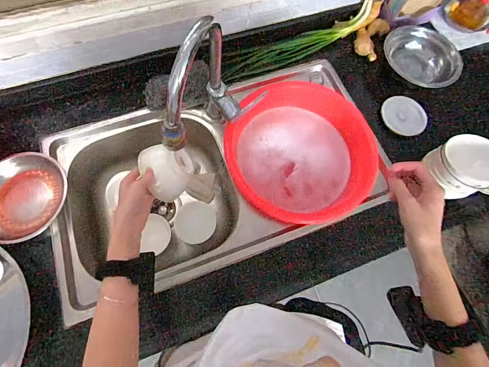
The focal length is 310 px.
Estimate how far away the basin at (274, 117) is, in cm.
76.6
